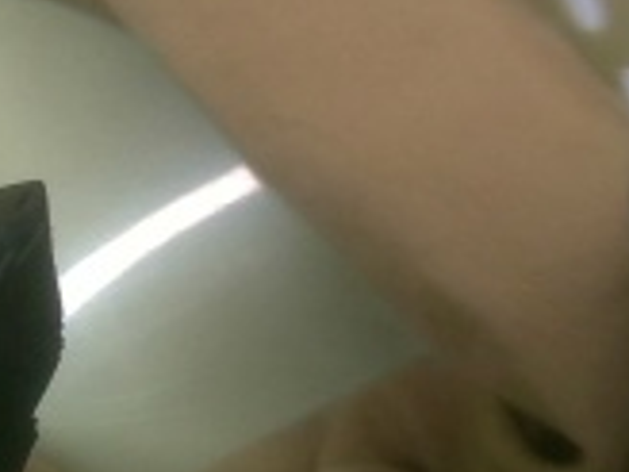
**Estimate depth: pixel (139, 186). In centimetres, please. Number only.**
16.5

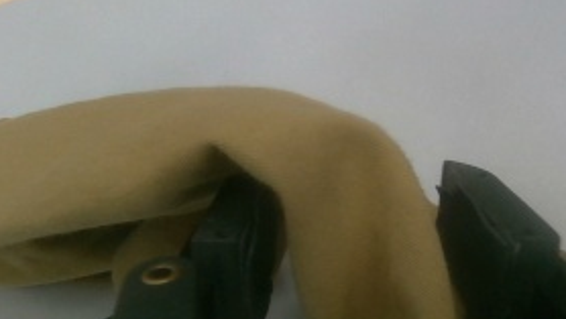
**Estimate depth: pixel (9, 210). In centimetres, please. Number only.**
9.8

